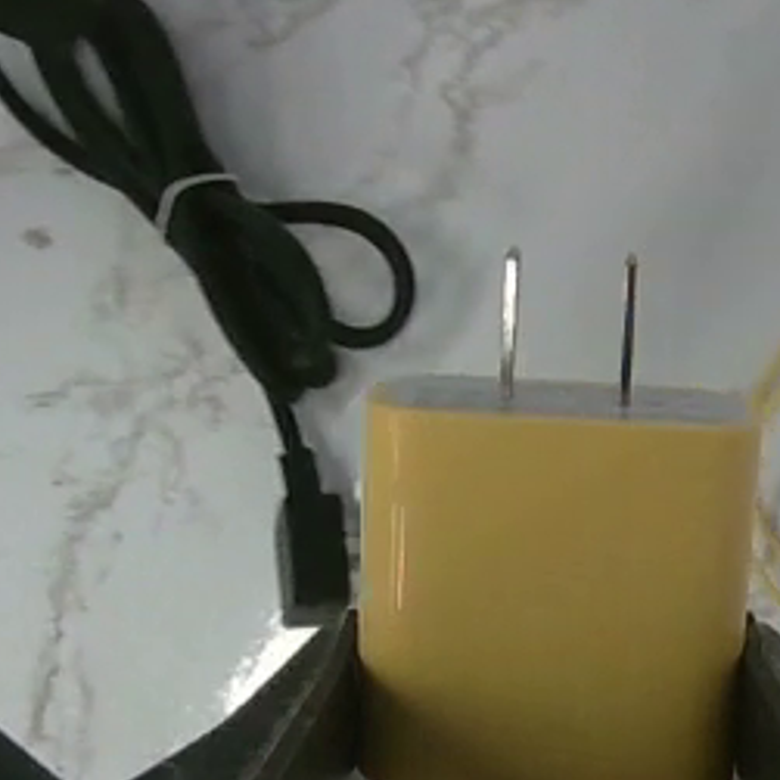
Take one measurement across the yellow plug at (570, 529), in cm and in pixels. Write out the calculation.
True size ≈ 4.0 cm
Opposite edges: (366, 521), (751, 537)
Size in pixels = √((751 − 366)² + (537 − 521)²) = 385 px
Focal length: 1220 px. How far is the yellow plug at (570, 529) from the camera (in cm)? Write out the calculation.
Depth = focal length × true size ÷ size in pixels = 1220 × 4.0 ÷ 385 = 12.7 cm
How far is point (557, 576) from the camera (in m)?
0.124
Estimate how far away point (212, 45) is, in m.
0.397
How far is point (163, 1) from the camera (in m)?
0.401
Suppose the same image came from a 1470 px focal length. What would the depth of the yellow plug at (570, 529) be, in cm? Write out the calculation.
Depth = focal length × true size ÷ size in pixels = 1470 × 4.0 ÷ 385 = 15.3 cm
